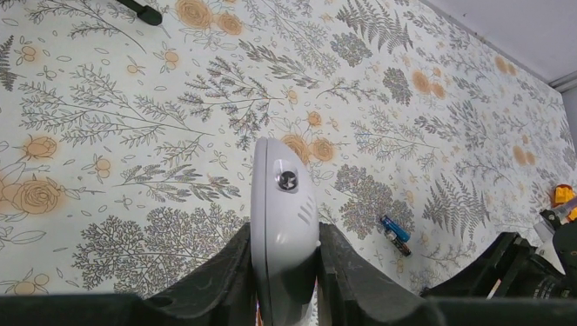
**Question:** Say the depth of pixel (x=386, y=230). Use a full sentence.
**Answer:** From the lens, pixel (x=386, y=230) is about 0.448 meters away.

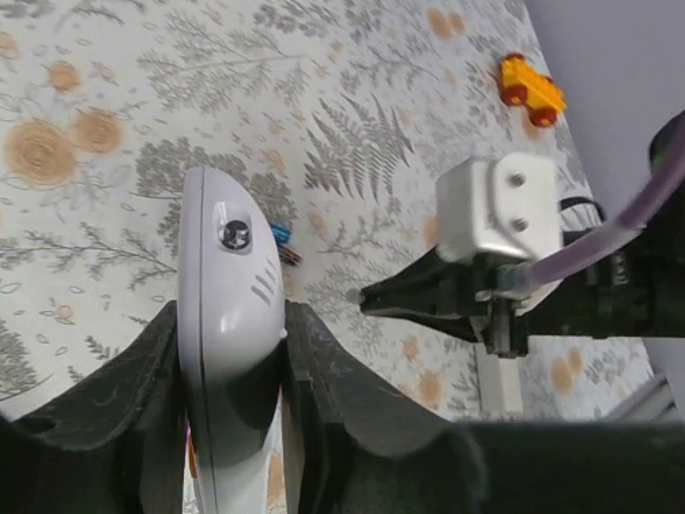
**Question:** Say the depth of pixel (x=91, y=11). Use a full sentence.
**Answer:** From the lens, pixel (x=91, y=11) is about 0.360 meters away.

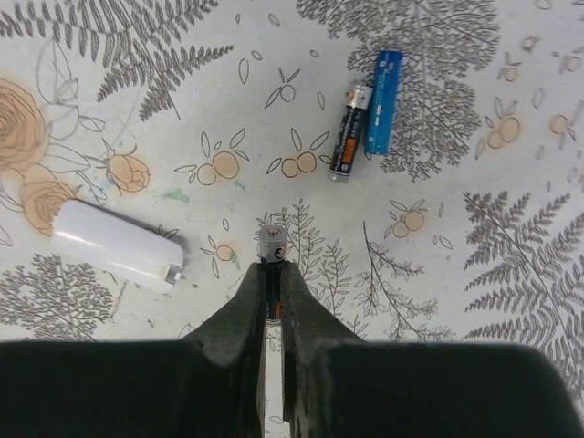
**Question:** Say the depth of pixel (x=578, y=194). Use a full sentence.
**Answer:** From the lens, pixel (x=578, y=194) is about 0.202 meters away.

